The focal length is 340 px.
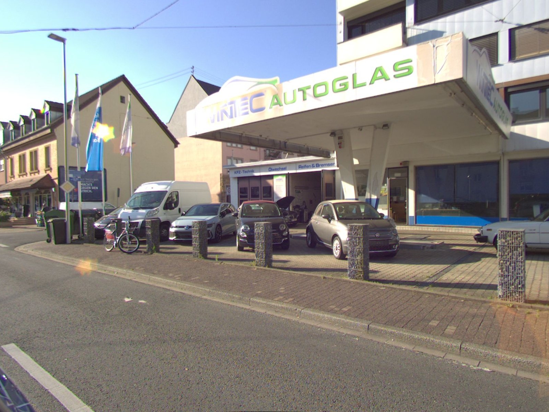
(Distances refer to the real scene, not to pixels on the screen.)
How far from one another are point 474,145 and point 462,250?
6487mm

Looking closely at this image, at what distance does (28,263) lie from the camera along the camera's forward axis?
1010 centimetres

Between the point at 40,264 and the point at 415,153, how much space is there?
49.6ft

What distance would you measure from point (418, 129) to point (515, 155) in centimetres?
478

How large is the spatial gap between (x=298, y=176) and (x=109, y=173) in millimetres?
17663

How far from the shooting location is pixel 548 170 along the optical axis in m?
13.6

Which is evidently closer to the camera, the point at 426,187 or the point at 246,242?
the point at 246,242

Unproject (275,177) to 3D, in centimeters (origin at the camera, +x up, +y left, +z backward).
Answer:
(180, -5, -2259)

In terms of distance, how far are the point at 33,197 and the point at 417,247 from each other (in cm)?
3366

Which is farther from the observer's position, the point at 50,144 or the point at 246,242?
the point at 50,144

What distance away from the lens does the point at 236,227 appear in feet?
40.7

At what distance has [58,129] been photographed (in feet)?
88.6

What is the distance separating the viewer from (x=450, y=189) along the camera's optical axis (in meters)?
15.7

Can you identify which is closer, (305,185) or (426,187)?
(426,187)

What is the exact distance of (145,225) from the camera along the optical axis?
1277 centimetres

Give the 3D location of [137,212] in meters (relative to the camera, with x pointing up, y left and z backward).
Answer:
(-0.22, 5.36, -13.26)

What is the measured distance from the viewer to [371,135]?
1366 cm

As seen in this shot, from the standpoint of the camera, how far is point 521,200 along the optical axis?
46.2ft

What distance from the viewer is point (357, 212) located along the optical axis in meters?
10.6

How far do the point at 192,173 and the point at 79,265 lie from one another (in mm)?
35696

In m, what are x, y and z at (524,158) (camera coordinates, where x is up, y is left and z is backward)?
(1.85, -9.98, -13.90)

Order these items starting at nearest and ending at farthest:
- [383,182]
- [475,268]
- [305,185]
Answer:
[475,268]
[383,182]
[305,185]

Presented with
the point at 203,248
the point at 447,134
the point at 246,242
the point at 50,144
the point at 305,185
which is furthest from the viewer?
the point at 50,144
